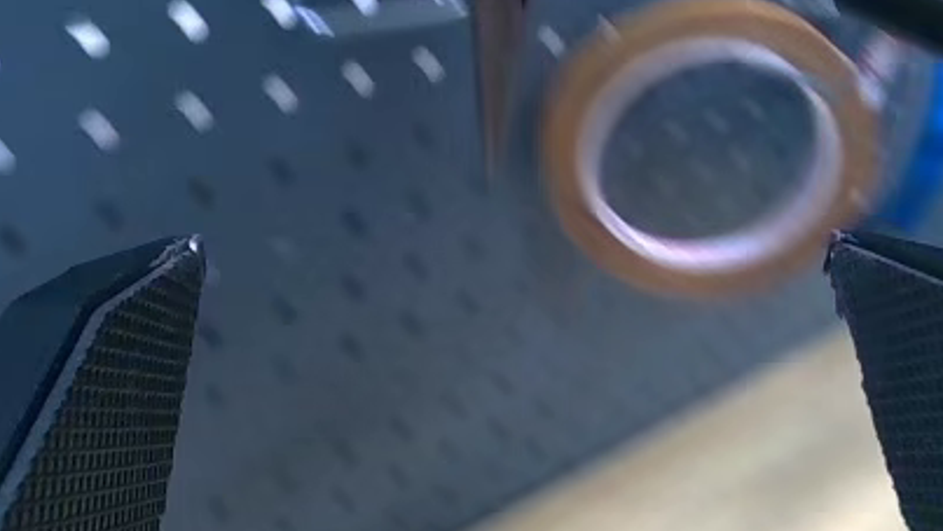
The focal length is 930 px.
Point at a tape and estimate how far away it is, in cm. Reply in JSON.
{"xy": [698, 29], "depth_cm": 26.4}
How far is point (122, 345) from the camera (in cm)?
7.9
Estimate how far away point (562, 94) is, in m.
0.278
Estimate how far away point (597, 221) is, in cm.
29.2
